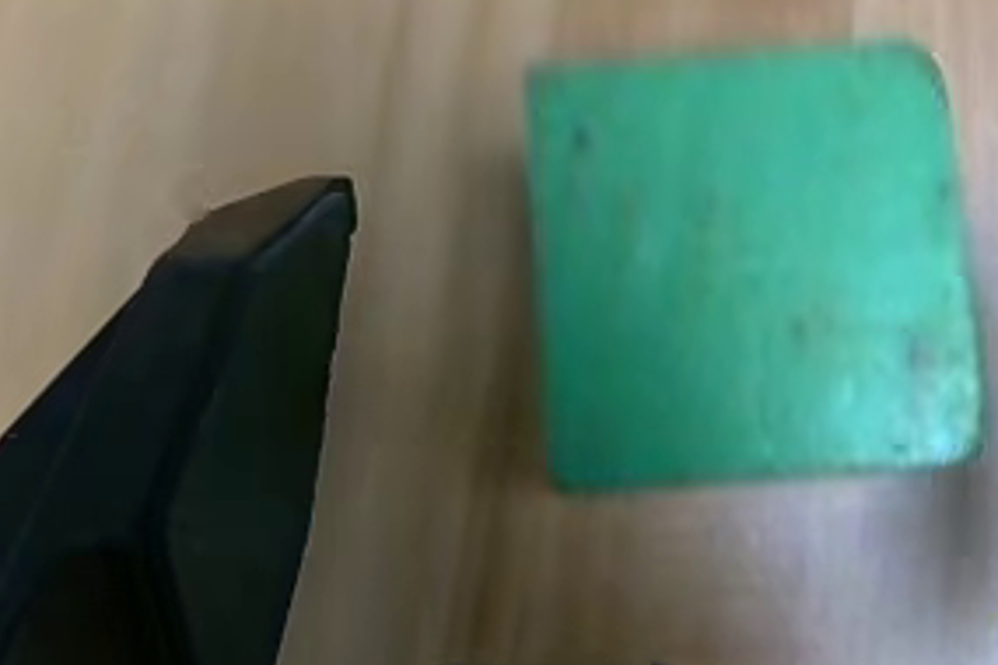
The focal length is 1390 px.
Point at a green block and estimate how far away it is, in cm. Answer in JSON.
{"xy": [754, 257], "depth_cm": 11.9}
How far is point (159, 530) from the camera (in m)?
0.077
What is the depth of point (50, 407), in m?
0.084
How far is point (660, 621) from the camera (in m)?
0.148
